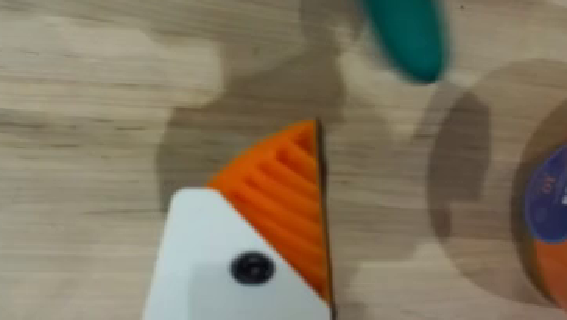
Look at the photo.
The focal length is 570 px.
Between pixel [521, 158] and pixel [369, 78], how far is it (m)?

0.105

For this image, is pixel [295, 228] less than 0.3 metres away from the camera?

Yes.

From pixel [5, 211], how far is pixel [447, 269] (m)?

0.234

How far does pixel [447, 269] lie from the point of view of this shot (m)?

0.324

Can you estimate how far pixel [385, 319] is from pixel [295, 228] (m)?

0.213

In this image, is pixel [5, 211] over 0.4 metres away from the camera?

No.

